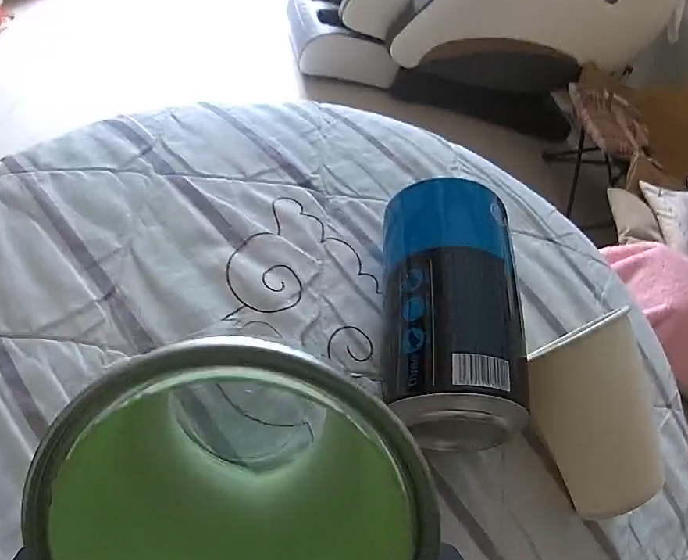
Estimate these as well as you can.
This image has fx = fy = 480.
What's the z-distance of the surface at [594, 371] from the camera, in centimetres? About 19.4 centimetres.
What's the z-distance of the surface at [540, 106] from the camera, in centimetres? About 173.3 centimetres.
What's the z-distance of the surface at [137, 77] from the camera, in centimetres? About 142.3 centimetres.
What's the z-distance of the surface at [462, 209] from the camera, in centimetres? About 21.6 centimetres.
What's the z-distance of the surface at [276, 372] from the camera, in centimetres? About 7.5 centimetres.
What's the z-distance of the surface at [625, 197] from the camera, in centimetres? About 114.9 centimetres.
